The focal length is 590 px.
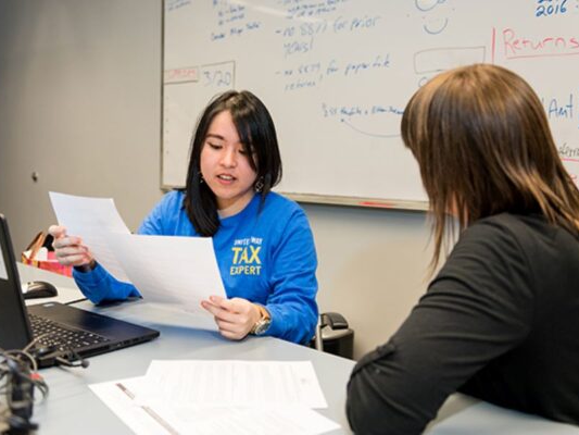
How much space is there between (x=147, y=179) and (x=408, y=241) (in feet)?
5.23

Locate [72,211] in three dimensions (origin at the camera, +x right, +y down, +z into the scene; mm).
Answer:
(-490, -13, 1319)

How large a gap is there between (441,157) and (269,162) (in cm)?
77

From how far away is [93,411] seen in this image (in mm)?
870

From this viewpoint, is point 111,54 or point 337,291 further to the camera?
point 111,54

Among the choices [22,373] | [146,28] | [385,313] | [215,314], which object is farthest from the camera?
[146,28]

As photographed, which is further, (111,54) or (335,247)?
(111,54)

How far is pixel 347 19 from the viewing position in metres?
2.19

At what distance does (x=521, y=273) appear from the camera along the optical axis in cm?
73

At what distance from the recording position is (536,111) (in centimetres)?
79

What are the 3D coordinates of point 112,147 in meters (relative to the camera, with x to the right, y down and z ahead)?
(-1.02, -0.40, 3.36)

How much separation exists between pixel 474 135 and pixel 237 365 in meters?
0.59

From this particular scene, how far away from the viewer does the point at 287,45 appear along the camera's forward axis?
7.81 ft

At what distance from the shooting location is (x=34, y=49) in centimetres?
392

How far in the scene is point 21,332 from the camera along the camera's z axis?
100 cm

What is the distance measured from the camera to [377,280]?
222 cm

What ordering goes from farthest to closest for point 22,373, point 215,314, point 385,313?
point 385,313 > point 215,314 > point 22,373

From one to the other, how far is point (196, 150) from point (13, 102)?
10.4ft

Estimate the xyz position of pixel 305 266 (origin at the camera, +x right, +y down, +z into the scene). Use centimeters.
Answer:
(4, 12, 147)

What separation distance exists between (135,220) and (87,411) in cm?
246

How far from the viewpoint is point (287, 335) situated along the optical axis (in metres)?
1.34

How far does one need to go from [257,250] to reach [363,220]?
0.82 meters

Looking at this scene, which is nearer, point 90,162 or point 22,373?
point 22,373
